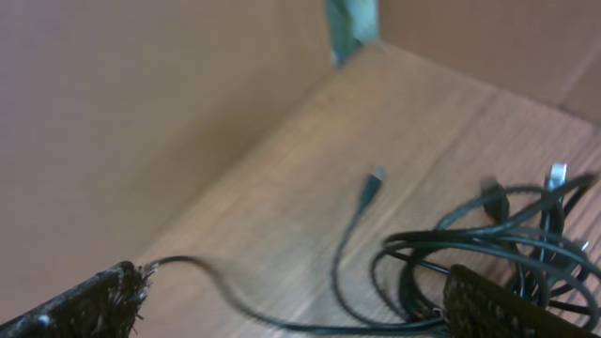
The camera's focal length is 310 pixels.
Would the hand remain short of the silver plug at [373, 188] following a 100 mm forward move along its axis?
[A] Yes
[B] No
A

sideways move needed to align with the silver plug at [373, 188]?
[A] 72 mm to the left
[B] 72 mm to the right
B

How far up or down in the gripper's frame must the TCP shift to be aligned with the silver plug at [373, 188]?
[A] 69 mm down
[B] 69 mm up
A

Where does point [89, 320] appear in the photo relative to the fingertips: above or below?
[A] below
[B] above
A

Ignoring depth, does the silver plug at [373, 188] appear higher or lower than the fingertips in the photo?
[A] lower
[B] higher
B

